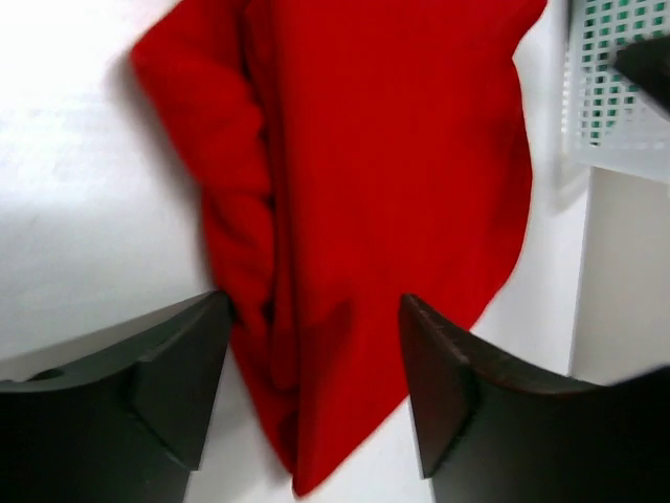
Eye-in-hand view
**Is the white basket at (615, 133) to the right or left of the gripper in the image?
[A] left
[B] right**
B

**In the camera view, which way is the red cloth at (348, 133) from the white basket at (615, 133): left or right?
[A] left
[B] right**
A

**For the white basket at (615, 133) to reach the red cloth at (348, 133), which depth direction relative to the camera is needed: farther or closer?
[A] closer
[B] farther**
A

